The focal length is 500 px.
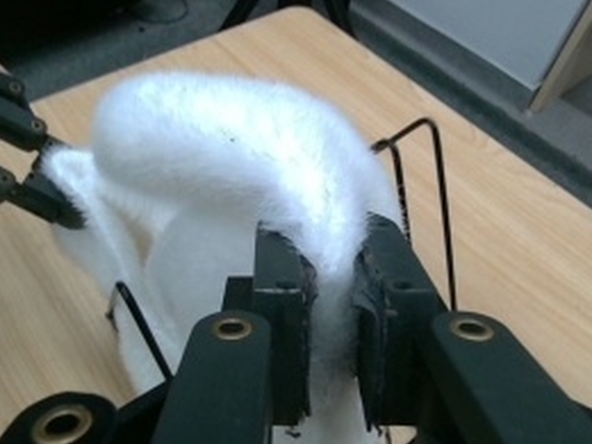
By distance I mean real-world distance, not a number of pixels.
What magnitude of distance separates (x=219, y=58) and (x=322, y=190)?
0.471m

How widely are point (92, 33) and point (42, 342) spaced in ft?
4.820

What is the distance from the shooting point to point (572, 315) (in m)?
0.379

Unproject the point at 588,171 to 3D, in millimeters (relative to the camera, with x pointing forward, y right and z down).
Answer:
(1320, 770, -132)

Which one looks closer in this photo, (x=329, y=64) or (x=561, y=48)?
(x=329, y=64)

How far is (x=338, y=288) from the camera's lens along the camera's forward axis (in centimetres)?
9.2

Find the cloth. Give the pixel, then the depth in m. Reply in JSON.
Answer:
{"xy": [256, 162], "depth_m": 0.112}

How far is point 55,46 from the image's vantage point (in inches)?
58.23

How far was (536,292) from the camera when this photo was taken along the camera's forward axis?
38.9 cm

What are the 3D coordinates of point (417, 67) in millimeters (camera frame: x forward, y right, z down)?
(1615, 394, -504)

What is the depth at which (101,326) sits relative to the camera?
13.46 inches

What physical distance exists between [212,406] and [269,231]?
0.172ft

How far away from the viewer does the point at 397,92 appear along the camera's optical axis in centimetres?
52.4

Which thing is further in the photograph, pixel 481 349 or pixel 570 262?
pixel 570 262

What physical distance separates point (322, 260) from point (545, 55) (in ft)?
4.878

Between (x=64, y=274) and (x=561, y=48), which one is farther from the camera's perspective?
(x=561, y=48)

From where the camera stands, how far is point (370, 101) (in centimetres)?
51.1

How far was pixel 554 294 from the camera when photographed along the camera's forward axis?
0.389 meters
